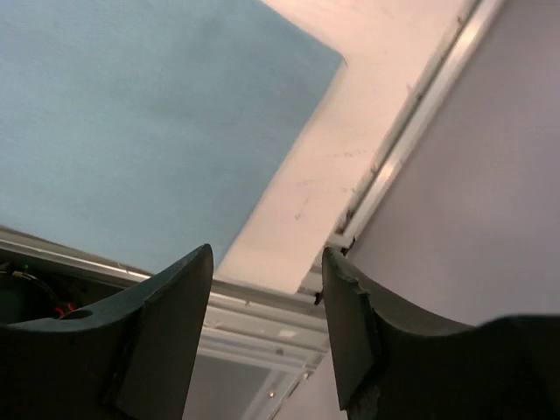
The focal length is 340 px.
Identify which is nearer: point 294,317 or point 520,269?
point 520,269

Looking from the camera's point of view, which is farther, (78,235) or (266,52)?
(78,235)

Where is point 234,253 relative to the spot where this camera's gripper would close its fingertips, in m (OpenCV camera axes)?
(-0.033, 0.016, 0.147)

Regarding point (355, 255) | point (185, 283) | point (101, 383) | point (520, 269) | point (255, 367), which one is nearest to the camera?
point (101, 383)

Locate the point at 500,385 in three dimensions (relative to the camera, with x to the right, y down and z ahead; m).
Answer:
(0.022, 0.017, 0.034)

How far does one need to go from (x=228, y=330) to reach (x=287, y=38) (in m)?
0.27

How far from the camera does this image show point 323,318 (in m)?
0.35

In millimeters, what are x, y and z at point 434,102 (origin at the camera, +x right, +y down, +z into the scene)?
(110, -80, 242)

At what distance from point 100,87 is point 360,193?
203mm

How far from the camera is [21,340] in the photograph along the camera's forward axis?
44 millimetres

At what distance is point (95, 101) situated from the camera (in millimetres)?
220

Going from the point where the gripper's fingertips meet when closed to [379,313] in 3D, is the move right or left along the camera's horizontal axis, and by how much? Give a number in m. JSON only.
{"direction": "right", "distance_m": 0.028}

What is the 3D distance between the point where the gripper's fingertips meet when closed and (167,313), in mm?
64

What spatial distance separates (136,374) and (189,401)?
1.331ft

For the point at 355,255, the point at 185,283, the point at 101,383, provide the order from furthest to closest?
the point at 355,255
the point at 185,283
the point at 101,383

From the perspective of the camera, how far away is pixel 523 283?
0.582 feet

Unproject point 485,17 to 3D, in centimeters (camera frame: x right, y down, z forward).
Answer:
(13.0, -12.5, 21.5)

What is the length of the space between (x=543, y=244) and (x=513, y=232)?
18 millimetres

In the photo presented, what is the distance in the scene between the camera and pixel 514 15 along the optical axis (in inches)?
8.40

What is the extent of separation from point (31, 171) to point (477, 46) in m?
0.32

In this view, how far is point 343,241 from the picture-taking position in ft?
1.01

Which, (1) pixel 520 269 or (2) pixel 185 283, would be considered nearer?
(2) pixel 185 283

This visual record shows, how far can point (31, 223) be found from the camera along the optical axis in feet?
0.88

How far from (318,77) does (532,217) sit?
0.484 feet

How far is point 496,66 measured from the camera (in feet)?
0.73

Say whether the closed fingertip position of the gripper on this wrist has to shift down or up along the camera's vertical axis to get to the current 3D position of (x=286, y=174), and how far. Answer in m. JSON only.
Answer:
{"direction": "up", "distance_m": 0.047}

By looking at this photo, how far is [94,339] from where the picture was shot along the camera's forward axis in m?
0.06
